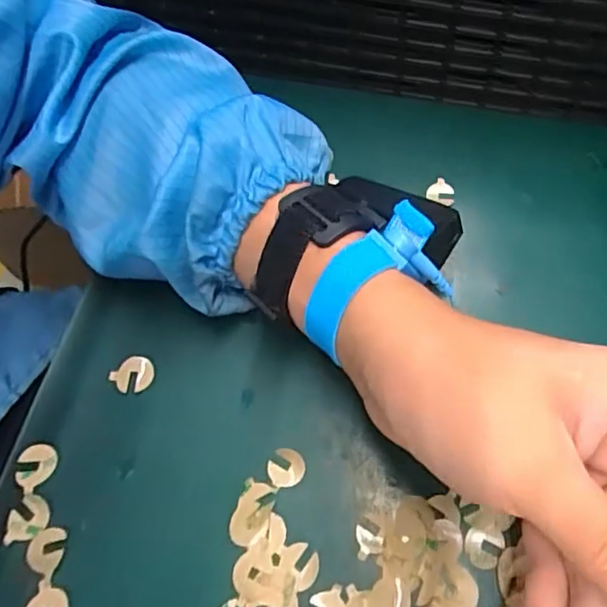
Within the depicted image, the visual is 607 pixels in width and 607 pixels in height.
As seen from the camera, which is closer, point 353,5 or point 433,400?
point 433,400

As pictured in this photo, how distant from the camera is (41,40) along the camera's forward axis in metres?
0.293

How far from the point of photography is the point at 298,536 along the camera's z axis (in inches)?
11.51

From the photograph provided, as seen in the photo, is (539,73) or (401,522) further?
(539,73)

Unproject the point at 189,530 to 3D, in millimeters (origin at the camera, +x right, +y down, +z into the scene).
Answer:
(-45, 96, 301)

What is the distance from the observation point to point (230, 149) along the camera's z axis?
270mm

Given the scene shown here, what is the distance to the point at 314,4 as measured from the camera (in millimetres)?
326

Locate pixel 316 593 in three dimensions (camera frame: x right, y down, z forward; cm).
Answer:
(1.1, 11.9, 28.3)

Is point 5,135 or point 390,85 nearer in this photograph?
point 5,135

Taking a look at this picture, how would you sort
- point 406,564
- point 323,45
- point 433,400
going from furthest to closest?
point 323,45 → point 406,564 → point 433,400

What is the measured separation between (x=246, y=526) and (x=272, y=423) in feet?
0.145

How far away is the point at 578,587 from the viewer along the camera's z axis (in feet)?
0.699

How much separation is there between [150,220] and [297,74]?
0.581 feet

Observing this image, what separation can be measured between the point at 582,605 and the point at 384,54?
11.78 inches

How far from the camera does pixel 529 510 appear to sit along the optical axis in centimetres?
19.2

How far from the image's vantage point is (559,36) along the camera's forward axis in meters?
0.295

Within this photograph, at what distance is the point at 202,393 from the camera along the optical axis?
1.045ft

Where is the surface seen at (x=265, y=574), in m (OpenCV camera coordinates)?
(-0.011, 0.112, 0.288)

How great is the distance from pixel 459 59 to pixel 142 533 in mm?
299

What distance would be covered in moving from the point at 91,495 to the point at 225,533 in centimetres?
6.5

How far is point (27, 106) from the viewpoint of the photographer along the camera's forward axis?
31.1cm

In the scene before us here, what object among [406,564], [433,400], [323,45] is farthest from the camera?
[323,45]

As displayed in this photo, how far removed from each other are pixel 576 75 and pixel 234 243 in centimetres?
23.0
